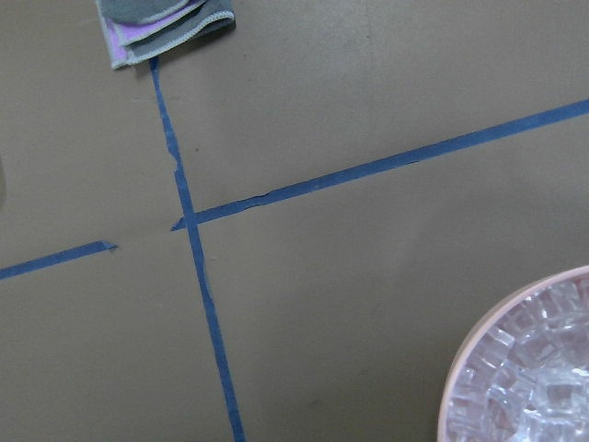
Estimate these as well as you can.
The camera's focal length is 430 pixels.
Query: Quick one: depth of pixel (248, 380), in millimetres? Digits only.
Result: 356
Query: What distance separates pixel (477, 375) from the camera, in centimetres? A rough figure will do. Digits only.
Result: 27
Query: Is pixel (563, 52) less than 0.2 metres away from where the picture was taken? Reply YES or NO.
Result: NO
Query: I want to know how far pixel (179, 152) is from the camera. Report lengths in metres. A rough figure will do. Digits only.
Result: 0.37
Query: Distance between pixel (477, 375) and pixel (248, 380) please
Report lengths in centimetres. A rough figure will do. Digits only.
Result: 18
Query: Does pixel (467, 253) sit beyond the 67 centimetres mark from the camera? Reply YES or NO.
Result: NO
